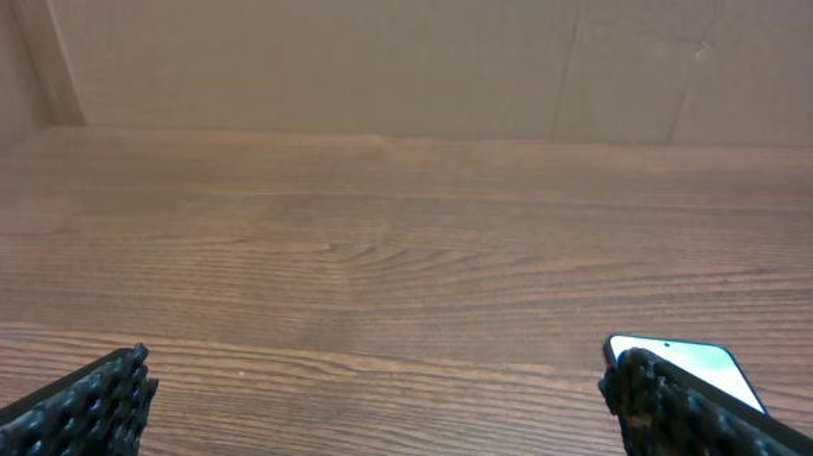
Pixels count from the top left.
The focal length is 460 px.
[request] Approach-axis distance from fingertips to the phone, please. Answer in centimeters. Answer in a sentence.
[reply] I'd say 14.5 cm.
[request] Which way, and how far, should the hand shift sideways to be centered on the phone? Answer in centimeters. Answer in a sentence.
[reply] That's 21.6 cm to the right.
